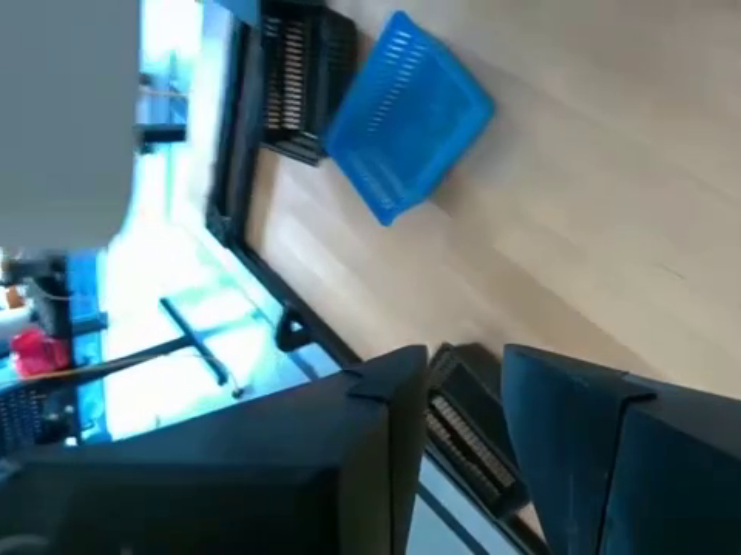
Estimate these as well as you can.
Horizontally, the gripper falls on this side of the blue basket @ (414, 113) in the photo: right
The way the blue basket @ (414, 113) must go, vertically in the frame, to land at the black basket @ (466, 421) is down.
